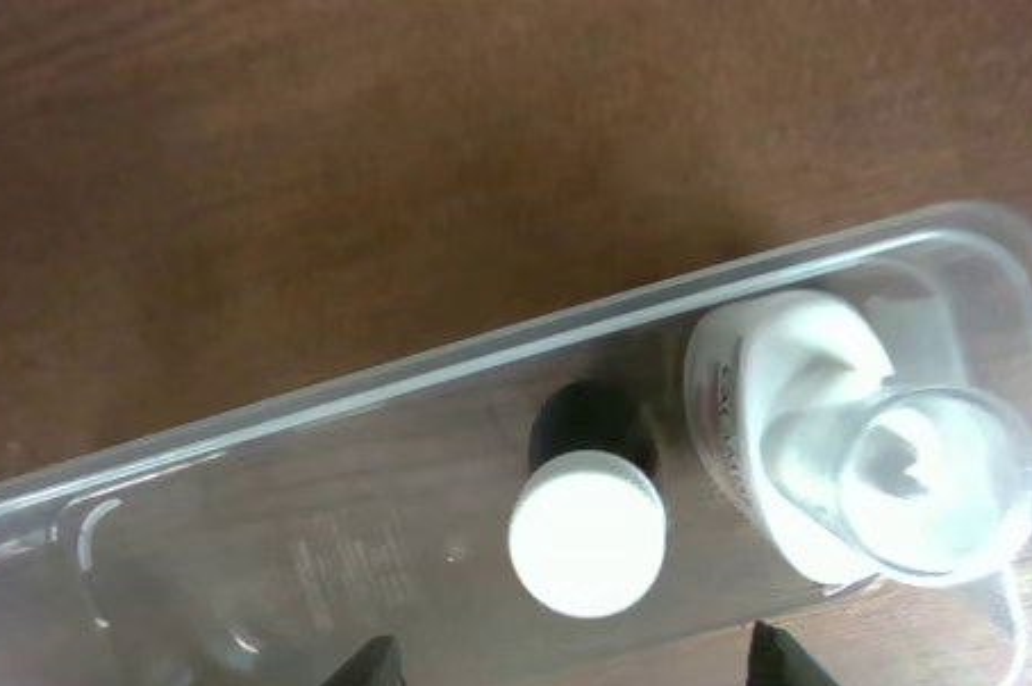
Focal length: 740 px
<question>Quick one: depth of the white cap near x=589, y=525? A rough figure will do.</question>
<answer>approximately 15 centimetres</answer>
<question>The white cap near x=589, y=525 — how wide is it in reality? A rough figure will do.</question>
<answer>approximately 3 centimetres</answer>
